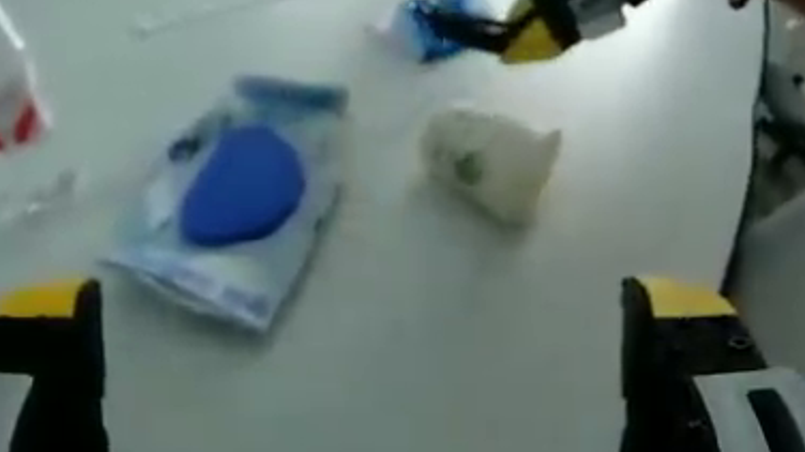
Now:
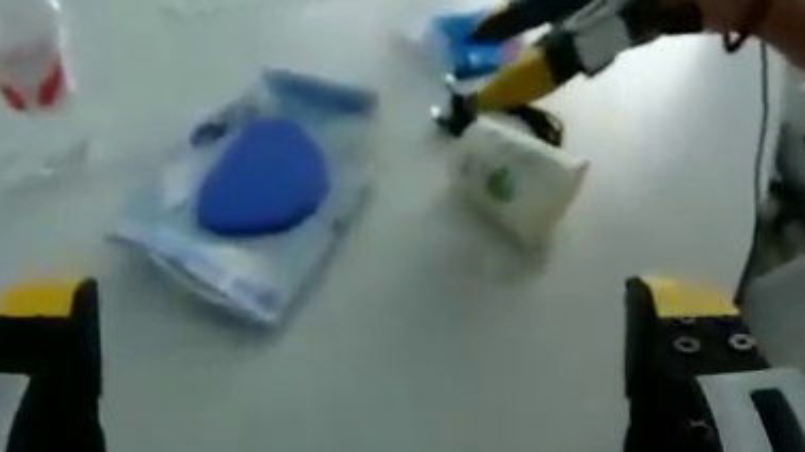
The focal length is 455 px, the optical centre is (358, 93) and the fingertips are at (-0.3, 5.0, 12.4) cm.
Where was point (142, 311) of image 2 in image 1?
[136, 329]
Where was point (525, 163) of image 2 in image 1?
[495, 141]
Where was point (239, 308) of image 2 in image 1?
[229, 316]
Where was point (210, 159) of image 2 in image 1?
[190, 173]
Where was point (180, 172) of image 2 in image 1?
[162, 190]
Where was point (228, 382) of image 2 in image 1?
[223, 389]
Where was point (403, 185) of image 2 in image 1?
[379, 176]
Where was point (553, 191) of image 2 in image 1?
[528, 166]
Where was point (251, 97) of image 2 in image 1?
[224, 107]
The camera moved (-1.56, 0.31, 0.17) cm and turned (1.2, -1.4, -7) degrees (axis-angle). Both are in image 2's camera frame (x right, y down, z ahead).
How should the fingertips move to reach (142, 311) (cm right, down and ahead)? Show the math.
Same point in image 1: (136, 329)
Lens distortion: too large to triangulate
Depth ≈ 20.3 cm
Right of the camera ≈ -11.6 cm
Down from the camera ≈ 11.7 cm
Offset = (right, down, depth) - fingertips = (-11.6, 11.7, 20.3) - (-0.3, 5.0, 12.4) = (-11.3, 6.7, 7.9) cm
Would the fingertips close on that exact spot? no
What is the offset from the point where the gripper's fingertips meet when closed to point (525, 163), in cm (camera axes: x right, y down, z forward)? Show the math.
Same point in image 1: (495, 141)
Lens distortion: too large to triangulate
Depth ≈ 26.8 cm
Right of the camera ≈ 10.4 cm
Down from the camera ≈ 4.4 cm
Offset = (right, down, depth) - fingertips = (10.4, 4.4, 26.8) - (-0.3, 5.0, 12.4) = (10.7, -0.6, 14.4) cm
Would the fingertips close on that exact spot? no
